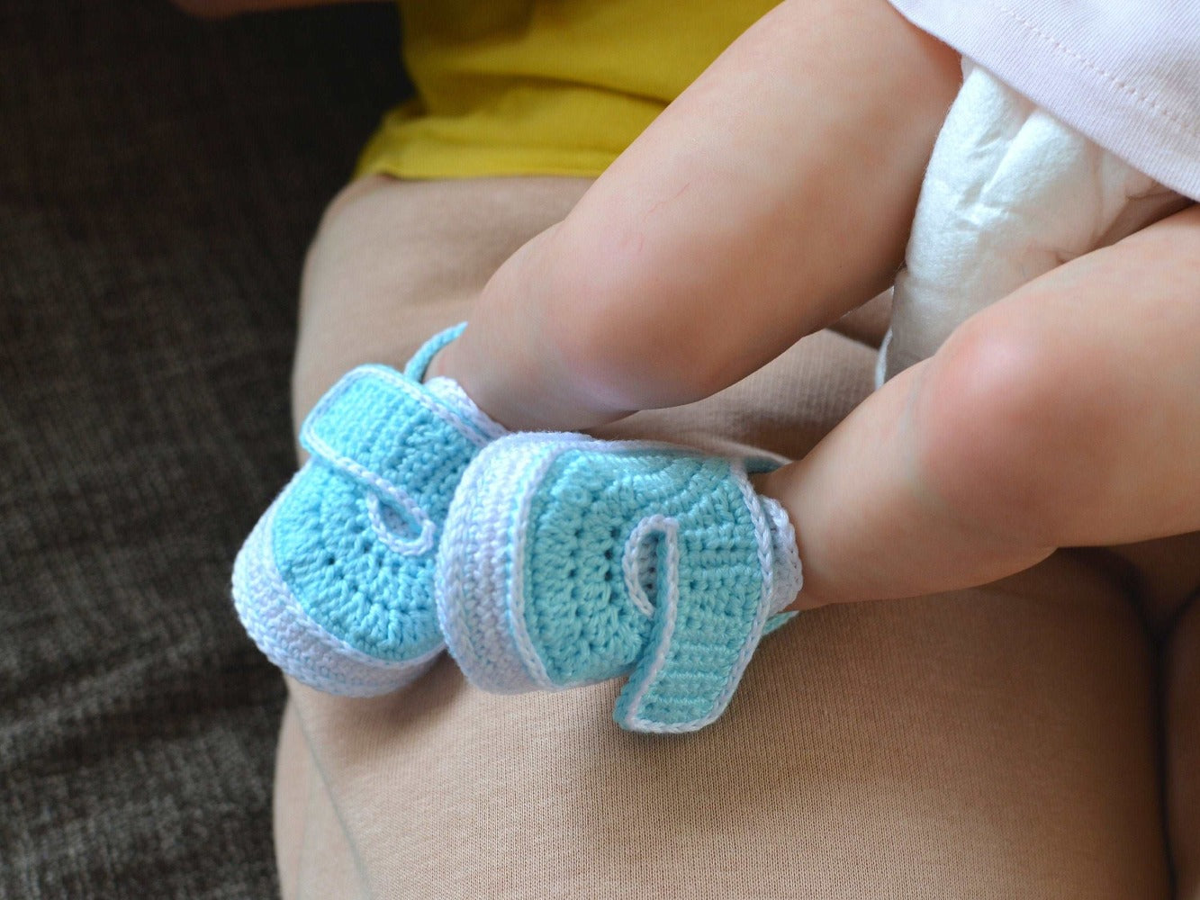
Please report the distance between the lens and the crochet strap at 690,647. Give it in centimeters. Tell me briefly.
About 39.1 cm from the camera.

the depth at the turquoise crochet shoe at 363,532, in centimeters? Tell me briefly.
Looks like 42.3 cm.

I want to know how far the turquoise crochet shoe at 363,532 is from the crochet strap at 690,647. Give it in centimeters. Tell me briefly.
Around 8.5 cm.

Estimate the distance from the camera to point 996,66. Give it in centimeters. Tell me briefly.
Maybe 38.5 cm.

Camera-to-point 778,240 range, in centimeters? Answer in a sentence.
I'd estimate 39.8 cm.

